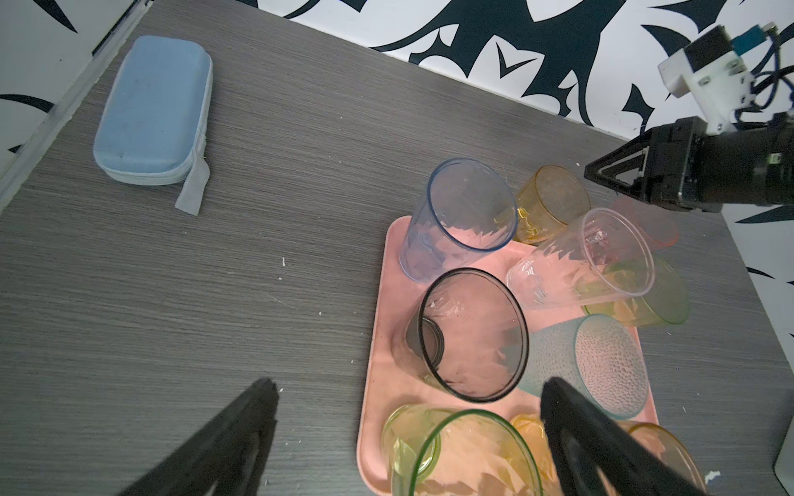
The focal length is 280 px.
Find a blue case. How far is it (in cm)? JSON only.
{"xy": [153, 126], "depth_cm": 28.0}
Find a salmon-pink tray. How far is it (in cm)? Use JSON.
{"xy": [393, 389], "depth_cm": 29.0}
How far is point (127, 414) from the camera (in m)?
0.228
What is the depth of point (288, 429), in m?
0.255
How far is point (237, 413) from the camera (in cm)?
7.6
